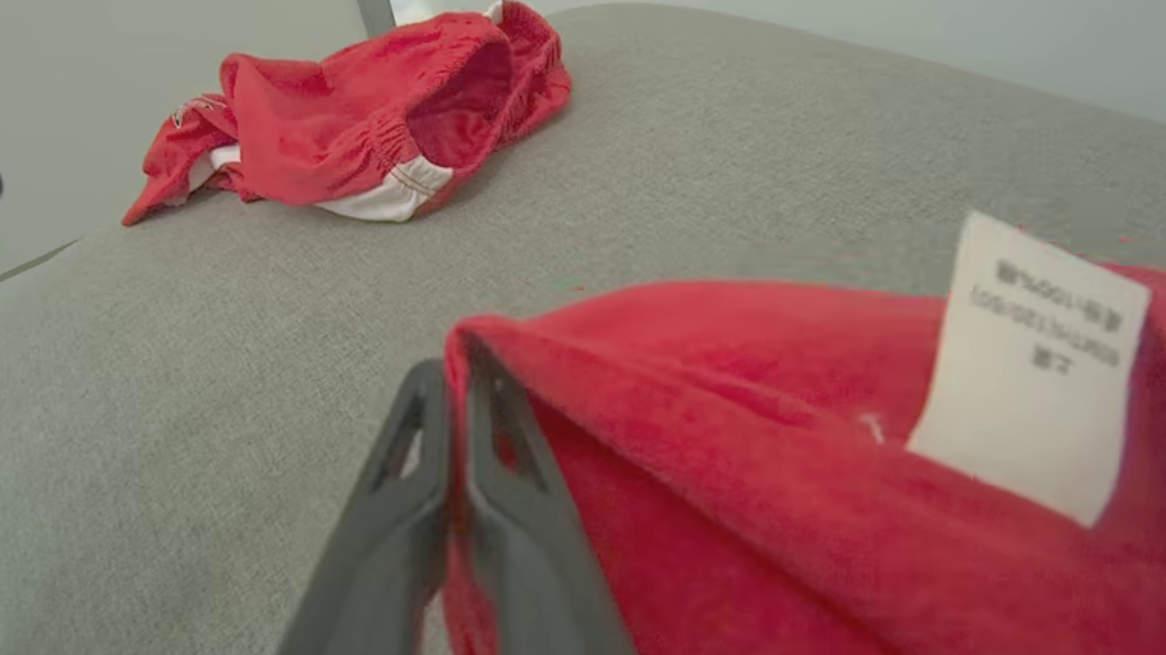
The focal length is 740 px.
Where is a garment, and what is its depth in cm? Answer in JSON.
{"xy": [354, 132], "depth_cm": 32.7}
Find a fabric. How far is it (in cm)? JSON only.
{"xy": [145, 497], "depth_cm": 26.6}
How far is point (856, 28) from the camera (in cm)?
56.5
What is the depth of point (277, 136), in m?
0.338
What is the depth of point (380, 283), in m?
0.307
